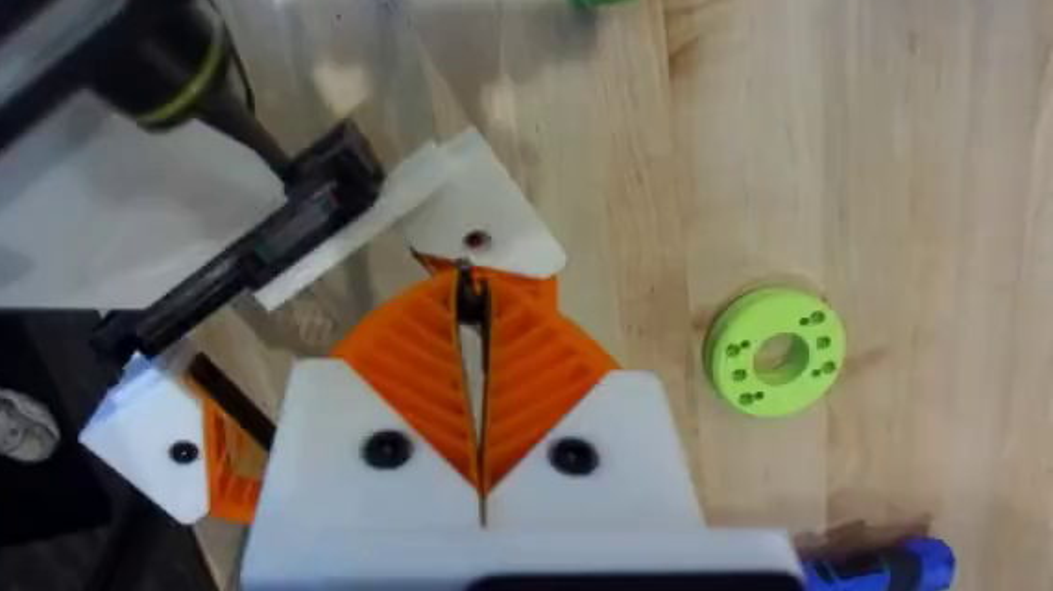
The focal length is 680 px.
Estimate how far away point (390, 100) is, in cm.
37.9
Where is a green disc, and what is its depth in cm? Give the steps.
Pixel: (776, 344)
Edges: (725, 400), (823, 302)
Size in the image = √((823 − 725)² + (400 − 302)²) = 139 px
Physical size ≈ 8.7 cm
Depth = focal length × physical size / size in the image = 680 × 8.7 / 139 = 42.6 cm
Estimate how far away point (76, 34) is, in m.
0.08
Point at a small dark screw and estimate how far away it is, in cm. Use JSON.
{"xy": [385, 446], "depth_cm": 13.9}
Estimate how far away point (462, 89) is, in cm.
38.0
